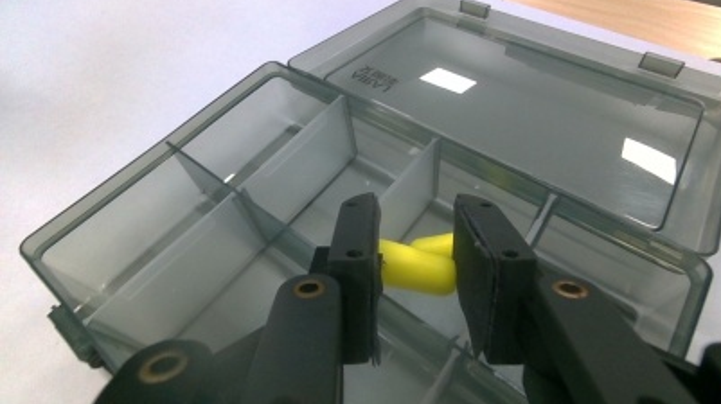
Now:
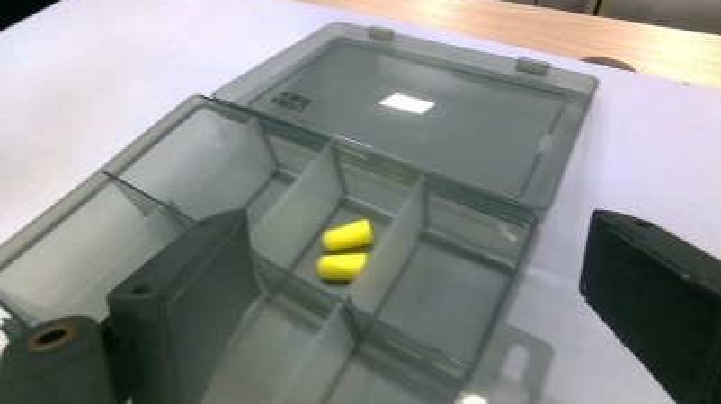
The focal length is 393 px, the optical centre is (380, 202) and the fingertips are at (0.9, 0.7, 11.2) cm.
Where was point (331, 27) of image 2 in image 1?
out of view
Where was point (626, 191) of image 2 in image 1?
out of view
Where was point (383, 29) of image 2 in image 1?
[478, 3]
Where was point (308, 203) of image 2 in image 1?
[405, 203]
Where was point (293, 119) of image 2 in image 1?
[380, 100]
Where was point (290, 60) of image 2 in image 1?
[372, 30]
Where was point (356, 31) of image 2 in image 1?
[445, 3]
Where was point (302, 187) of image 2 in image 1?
[403, 185]
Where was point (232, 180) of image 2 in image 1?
[309, 165]
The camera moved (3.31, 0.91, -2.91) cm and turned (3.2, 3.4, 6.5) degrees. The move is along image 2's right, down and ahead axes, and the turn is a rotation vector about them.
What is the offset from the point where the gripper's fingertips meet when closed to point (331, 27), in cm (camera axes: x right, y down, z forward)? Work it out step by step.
Match in image 1: out of view, so can't triangulate
Depth ~ 31.9 cm
Right of the camera = (x - centre x) * depth / focal length = (331 - 380) * 31.9 / 393 = -4.0 cm
Down from the camera = (y - centre y) * depth / focal length = (27 - 202) * 31.9 / 393 = -14.2 cm
Offset = (right, down, depth) - fingertips = (-4.0, -14.2, 31.9) - (0.9, 0.7, 11.2) = (-4.9, -14.9, 20.7) cm
Between the fingers? no
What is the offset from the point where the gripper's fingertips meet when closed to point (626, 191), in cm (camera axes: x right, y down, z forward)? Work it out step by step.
Match in image 1: out of view, so can't triangulate
Depth ~ 20.2 cm
Right of the camera ~ 12.8 cm
Down from the camera ~ -0.5 cm
Offset = (right, down, depth) - fingertips = (12.8, -0.5, 20.2) - (0.9, 0.7, 11.2) = (11.9, -1.2, 9.0) cm
Between the fingers? no
